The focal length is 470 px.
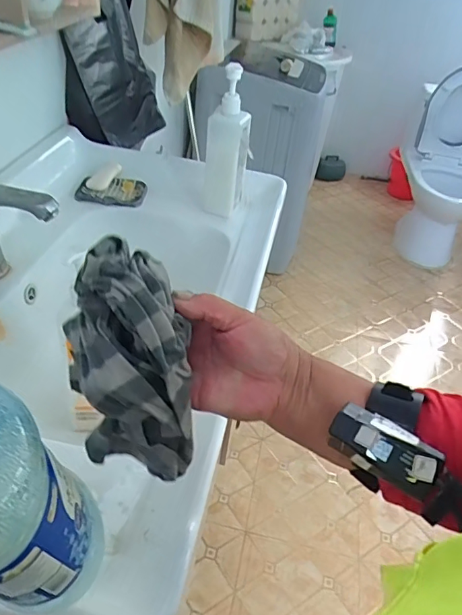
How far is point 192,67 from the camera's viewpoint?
1.08 m

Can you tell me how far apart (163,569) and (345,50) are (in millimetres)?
2187

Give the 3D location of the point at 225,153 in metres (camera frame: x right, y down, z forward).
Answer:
(-0.009, -0.260, 0.803)

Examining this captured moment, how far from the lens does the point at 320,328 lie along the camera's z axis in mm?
2005

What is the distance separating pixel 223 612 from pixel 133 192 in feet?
3.22

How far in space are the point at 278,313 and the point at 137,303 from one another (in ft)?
5.64

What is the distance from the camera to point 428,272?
8.132 ft

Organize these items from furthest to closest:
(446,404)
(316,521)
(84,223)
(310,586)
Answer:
(316,521), (310,586), (84,223), (446,404)

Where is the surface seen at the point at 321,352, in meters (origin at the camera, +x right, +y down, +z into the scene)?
(0.368, 0.185, 1.925)

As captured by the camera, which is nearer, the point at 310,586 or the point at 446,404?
the point at 446,404

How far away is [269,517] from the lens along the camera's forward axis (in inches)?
51.66

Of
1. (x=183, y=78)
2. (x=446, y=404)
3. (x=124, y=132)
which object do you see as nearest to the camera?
(x=446, y=404)

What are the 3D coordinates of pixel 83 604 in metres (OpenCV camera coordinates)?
(-0.116, 0.233, 0.372)

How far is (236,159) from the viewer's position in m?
0.80

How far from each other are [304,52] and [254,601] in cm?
192.7

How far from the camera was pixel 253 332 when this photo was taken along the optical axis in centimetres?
34.3

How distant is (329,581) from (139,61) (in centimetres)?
128.2

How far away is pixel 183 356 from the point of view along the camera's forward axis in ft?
1.06

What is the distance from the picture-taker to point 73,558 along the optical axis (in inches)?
12.78

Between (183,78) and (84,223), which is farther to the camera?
(183,78)

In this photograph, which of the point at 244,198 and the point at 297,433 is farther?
the point at 244,198

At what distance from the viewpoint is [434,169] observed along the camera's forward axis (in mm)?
2592

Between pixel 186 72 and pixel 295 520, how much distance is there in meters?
1.18
